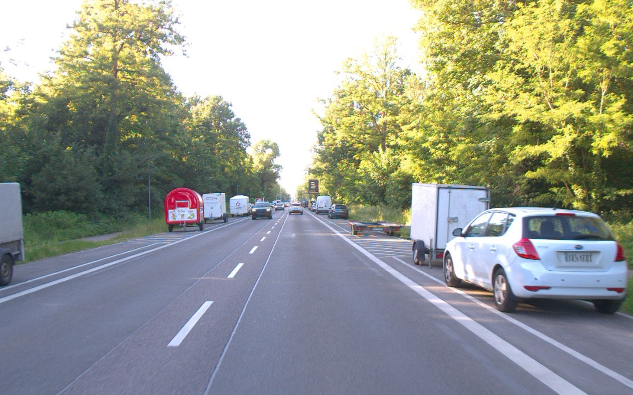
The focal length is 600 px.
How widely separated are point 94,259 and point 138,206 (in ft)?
120

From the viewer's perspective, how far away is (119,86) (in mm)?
39154

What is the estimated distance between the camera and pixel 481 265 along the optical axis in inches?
390

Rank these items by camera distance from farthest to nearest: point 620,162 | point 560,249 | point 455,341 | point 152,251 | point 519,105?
point 620,162, point 519,105, point 152,251, point 560,249, point 455,341

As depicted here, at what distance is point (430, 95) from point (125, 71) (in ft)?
71.4

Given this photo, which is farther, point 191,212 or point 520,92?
point 191,212

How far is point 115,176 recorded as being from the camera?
42445 millimetres

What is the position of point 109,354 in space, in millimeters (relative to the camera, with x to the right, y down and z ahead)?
(-2134, 1542, 6143)

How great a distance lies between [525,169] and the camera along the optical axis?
29.2 metres

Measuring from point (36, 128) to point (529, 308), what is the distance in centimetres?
4118

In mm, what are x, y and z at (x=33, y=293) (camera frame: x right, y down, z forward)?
(-5162, 1659, 10867)

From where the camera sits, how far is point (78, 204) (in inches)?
1419

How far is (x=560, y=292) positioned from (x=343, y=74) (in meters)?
63.2

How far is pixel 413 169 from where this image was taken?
52940 mm

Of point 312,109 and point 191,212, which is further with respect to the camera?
point 312,109

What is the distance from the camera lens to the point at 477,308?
9.07m

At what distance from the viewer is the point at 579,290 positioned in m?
7.35

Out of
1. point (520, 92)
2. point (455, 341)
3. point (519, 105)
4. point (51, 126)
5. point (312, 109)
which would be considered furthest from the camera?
point (312, 109)

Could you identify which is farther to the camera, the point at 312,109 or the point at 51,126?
the point at 312,109

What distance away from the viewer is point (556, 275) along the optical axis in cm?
829

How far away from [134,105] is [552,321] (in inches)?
1709

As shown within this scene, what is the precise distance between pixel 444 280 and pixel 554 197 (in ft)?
55.0

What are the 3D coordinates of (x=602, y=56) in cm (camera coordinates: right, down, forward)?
(1201, -565, 2539)
